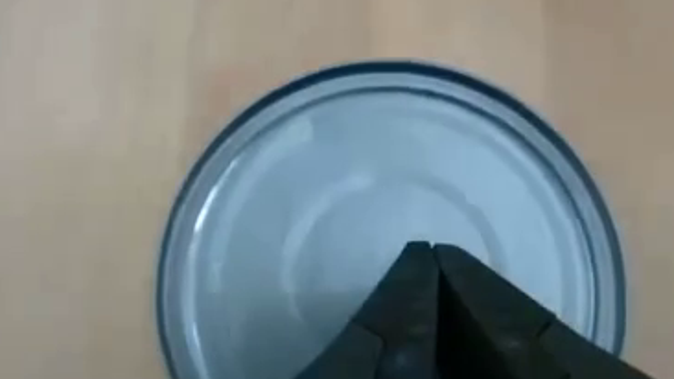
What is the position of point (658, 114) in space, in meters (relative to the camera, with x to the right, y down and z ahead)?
(0.069, -0.016, 0.123)

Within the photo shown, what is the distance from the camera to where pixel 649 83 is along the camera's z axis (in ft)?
0.408

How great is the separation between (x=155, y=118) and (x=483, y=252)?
0.070 m

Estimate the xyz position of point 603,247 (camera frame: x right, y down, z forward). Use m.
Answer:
(0.051, 0.011, 0.111)

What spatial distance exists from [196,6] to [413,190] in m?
0.060

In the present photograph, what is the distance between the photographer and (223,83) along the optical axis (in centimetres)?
12.4

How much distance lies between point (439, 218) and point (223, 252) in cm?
4.1

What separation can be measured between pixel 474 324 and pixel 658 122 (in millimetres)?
76

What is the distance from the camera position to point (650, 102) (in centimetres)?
12.4

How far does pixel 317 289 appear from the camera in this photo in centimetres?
11.2

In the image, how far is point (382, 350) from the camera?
0.068 metres

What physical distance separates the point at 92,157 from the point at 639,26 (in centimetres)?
11.9

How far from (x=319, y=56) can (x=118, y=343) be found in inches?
2.68

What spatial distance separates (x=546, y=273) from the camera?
11.1 centimetres

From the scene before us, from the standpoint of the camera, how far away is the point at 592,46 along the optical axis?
12.6 centimetres

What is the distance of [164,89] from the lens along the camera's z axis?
124 millimetres

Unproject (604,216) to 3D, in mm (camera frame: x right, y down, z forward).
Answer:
(52, 5, 114)

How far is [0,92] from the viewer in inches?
4.86
